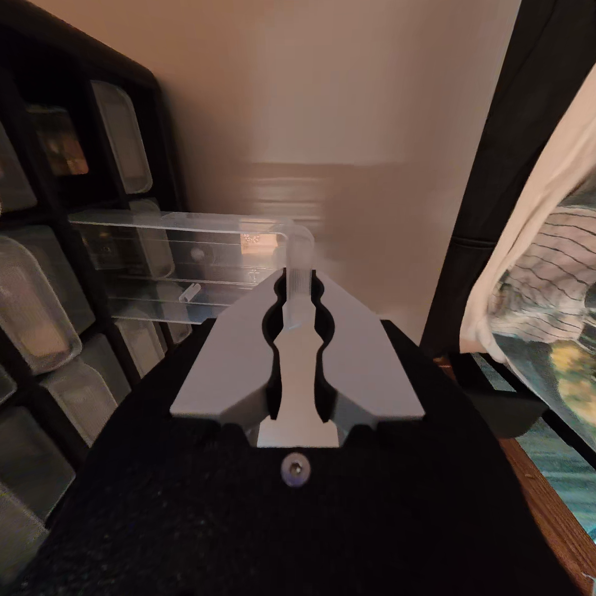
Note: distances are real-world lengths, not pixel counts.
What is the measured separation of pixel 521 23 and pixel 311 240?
25.2 centimetres

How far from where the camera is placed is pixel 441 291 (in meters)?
0.313

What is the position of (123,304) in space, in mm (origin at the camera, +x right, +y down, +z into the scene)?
(-104, 4, 148)

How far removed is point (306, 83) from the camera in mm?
173

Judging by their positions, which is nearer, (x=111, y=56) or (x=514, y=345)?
(x=111, y=56)

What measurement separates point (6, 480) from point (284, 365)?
0.226 metres

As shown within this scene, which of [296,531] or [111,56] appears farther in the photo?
[111,56]

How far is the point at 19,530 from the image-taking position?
88mm

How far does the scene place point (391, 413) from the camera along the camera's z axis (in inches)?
2.54

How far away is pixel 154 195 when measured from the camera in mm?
188

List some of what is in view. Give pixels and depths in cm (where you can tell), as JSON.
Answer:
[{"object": "clear plastic drawer", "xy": [193, 258]}, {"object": "black cabinet", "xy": [64, 206], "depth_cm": 11.4}, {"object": "beige wall", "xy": [322, 113], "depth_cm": 18.1}]

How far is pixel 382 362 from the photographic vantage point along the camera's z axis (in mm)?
79

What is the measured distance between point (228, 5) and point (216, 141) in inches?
2.92

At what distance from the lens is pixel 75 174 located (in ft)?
0.451

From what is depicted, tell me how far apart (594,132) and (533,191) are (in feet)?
0.177

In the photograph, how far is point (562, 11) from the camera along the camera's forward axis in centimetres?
18.8

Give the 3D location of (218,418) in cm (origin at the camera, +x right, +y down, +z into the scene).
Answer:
(-2.0, 3.0, 6.3)

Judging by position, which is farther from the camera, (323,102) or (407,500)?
(323,102)
